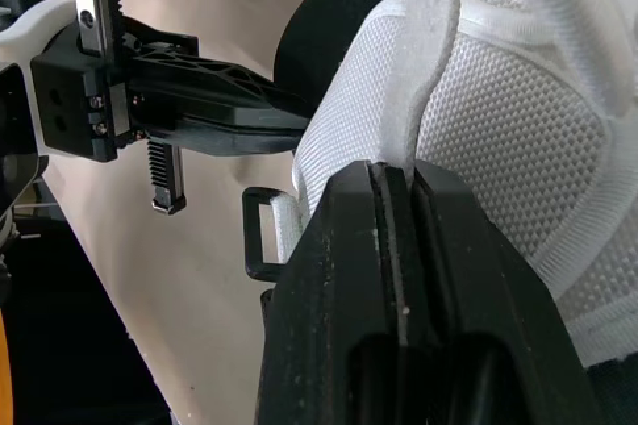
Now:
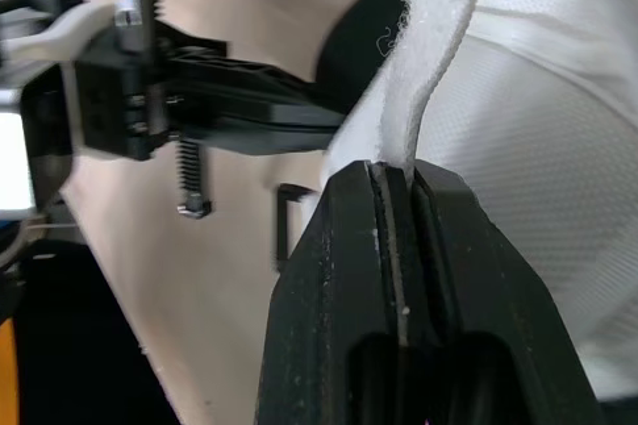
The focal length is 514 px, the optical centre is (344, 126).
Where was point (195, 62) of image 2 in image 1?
[158, 61]
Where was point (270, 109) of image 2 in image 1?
[232, 112]
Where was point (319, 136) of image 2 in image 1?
[280, 138]
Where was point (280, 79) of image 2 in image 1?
[243, 80]
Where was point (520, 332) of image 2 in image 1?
on the gripper
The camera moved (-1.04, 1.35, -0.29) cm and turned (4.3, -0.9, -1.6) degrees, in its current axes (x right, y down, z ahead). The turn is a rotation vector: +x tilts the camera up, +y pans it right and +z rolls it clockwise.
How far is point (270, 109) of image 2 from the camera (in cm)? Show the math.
Same point in image 1: (232, 112)
Lens distortion: small
With the camera's turn undone = (232, 112) rotated by (-4.3, 0.9, 1.6) degrees = (240, 148)
Parallax in y = 148 - 109 = 39 px
Pixels from centre = 148 - 126 = 22 px
Depth = (focal length * move down - pixels from centre * move ahead) / parallax = (514 * 1.35 - 22 * (-0.29)) / 39 = (693.9 - (-6.38)) / 39 = 700.28 / 39 = 18.0 cm
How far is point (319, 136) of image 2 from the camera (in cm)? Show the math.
Same point in image 1: (280, 138)
Lens distortion: small
With the camera's turn undone = (280, 138) rotated by (-4.3, 0.9, 1.6) degrees = (287, 175)
Parallax in y = 175 - 136 = 39 px
Pixels from centre = 175 - 126 = 49 px
Depth = (focal length * move down - pixels from centre * move ahead) / parallax = (514 * 1.35 - 49 * (-0.29)) / 39 = (693.9 - (-14.21)) / 39 = 708.11 / 39 = 18.2 cm
